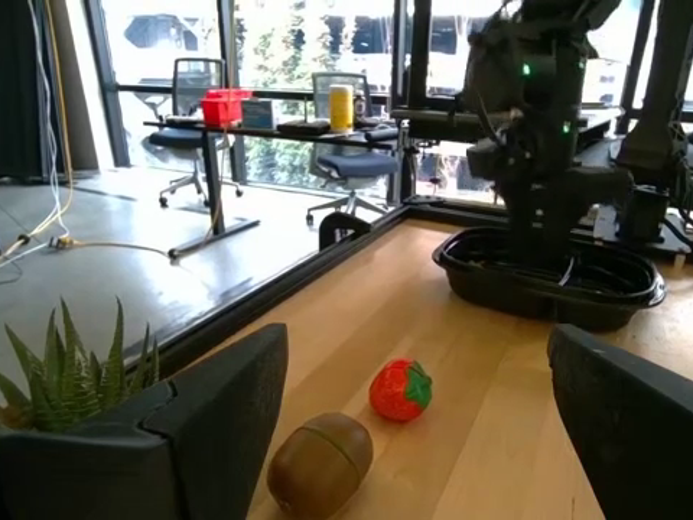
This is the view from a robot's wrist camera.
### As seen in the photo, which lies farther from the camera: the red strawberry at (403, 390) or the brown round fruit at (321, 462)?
The red strawberry.

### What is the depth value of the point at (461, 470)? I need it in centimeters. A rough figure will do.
30 centimeters.

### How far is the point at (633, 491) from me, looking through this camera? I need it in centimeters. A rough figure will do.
7 centimeters.

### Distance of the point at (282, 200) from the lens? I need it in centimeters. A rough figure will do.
355 centimeters.

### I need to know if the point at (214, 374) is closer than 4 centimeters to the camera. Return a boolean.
False

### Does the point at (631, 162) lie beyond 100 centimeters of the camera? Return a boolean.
False

